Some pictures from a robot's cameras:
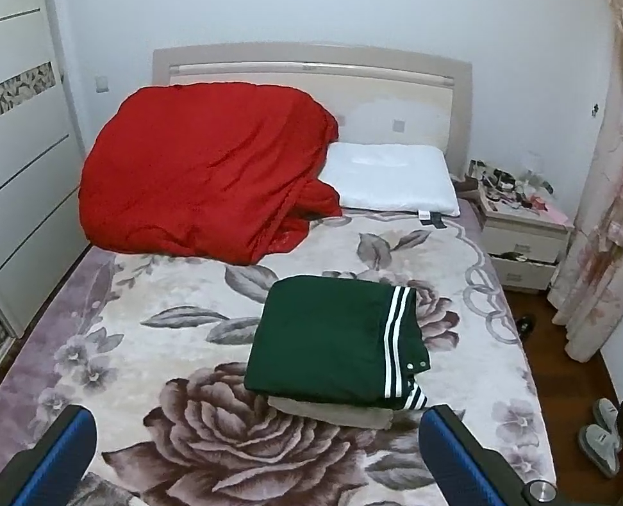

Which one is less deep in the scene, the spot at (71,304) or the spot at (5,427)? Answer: the spot at (5,427)
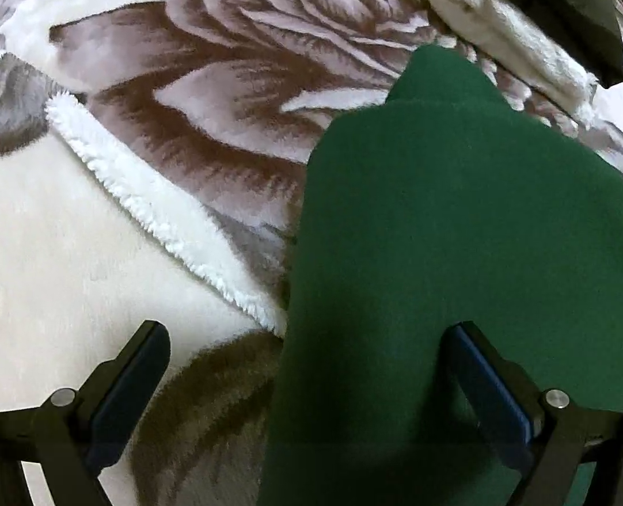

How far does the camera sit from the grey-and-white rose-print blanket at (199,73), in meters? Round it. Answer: 0.2 metres
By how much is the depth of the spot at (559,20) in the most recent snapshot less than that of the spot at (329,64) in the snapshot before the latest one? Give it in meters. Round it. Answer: 1.2 metres
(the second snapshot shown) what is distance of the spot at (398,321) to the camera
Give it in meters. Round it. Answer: 0.1 metres
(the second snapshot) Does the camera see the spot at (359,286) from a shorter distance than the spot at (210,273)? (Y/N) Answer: Y
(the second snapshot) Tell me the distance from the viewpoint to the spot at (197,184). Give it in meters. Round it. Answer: 0.2 metres
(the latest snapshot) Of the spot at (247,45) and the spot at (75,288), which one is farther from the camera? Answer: the spot at (247,45)
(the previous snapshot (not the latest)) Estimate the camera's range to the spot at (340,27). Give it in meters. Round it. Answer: 1.4 metres
